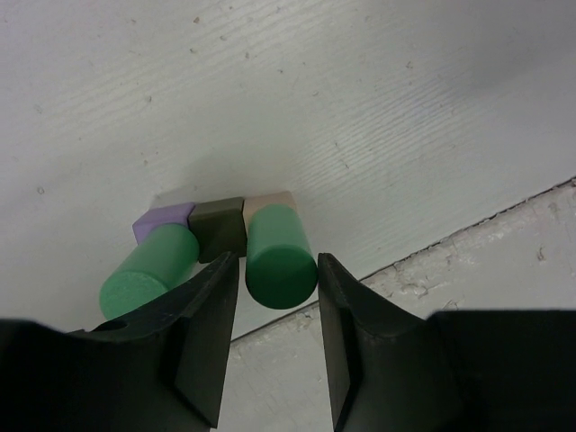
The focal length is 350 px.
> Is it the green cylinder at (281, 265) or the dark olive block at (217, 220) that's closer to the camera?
green cylinder
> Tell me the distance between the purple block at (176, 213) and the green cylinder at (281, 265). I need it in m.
0.080
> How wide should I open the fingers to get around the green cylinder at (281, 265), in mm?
26
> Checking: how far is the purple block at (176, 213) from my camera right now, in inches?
7.5
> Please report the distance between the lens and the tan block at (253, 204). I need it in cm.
19.9
